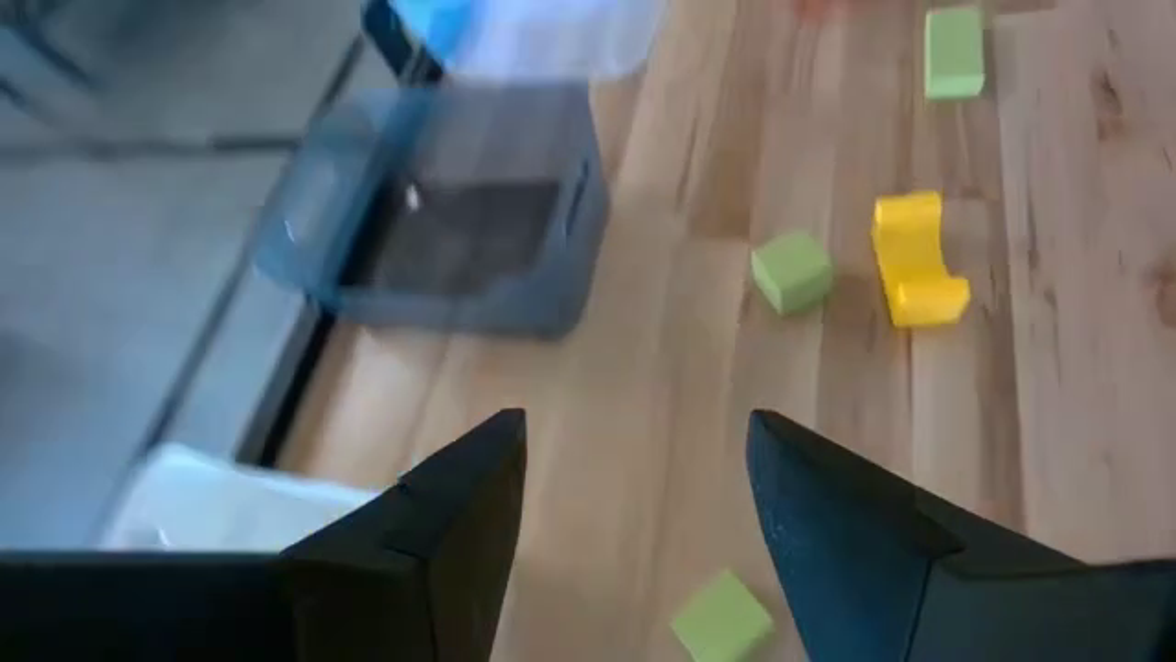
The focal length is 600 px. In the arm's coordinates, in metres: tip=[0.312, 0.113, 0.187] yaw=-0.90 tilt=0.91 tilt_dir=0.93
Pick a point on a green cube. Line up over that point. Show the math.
Green cube: pixel (791, 260)
Where the gripper would land: (753, 580)
Gap right in the image ~ 0.042 m
Gap up in the image ~ 0.149 m
Image right, in the arm's axes = (cos(yaw), sin(yaw)) = (cos(-0.90), sin(-0.90)) = (0.622, -0.783)
Image up, in the arm's axes = (-sin(yaw), cos(yaw)) = (0.783, 0.622)
Move = gap right * image right + gap up * image up = 0.042 * (0.622, -0.783) + 0.149 * (0.783, 0.622) = (0.143, 0.060) m
Goal = tip + move = (0.312, 0.113) + (0.143, 0.060) = (0.455, 0.173) m
Length of the move = sqrt(0.143**2 + 0.060**2) = 0.155 m
Lined up before moving (within 0.02 m)? 0.155 >= 0.02, so no
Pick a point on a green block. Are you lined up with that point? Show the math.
Green block: pixel (952, 57)
Where the gripper would land: (753, 580)
Gap right in the image ~ 0.157 m
Gap up in the image ~ 0.285 m
Image right, in the arm's axes = (cos(yaw), sin(yaw)) = (cos(-0.90), sin(-0.90)) = (0.622, -0.783)
Image up, in the arm's axes = (-sin(yaw), cos(yaw)) = (0.783, 0.622)
Move = gap right * image right + gap up * image up = 0.157 * (0.622, -0.783) + 0.285 * (0.783, 0.622) = (0.321, 0.054) m
Goal = tip + move = (0.312, 0.113) + (0.321, 0.054) = (0.633, 0.167) m
Length of the move = sqrt(0.321**2 + 0.054**2) = 0.326 m
Lined up (within 0.02 m)? 0.326 >= 0.02, so no
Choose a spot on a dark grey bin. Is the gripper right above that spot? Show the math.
Dark grey bin: pixel (438, 210)
Where the gripper would land: (753, 580)
Gap right in the image ~ -0.193 m
Gap up in the image ~ 0.263 m
Image right, in the arm's axes = (cos(yaw), sin(yaw)) = (cos(-0.90), sin(-0.90)) = (0.622, -0.783)
Image up, in the arm's axes = (-sin(yaw), cos(yaw)) = (0.783, 0.622)
Move = gap right * image right + gap up * image up = -0.193 * (0.622, -0.783) + 0.263 * (0.783, 0.622) = (0.086, 0.315) m
Goal = tip + move = (0.312, 0.113) + (0.086, 0.315) = (0.398, 0.428) m
Length of the move = sqrt(0.086**2 + 0.315**2) = 0.327 m
Lined up (within 0.02 m)? 0.327 >= 0.02, so no
